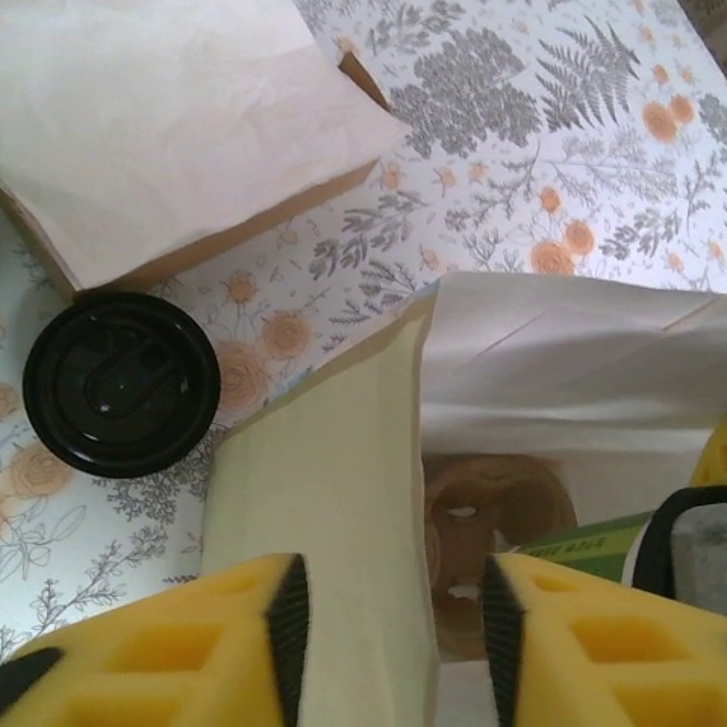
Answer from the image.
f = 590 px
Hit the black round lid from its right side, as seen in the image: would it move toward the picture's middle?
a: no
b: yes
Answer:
a: no
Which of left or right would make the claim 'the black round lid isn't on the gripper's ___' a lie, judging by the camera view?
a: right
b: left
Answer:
b: left
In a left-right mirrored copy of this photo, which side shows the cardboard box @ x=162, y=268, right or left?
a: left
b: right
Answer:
b: right
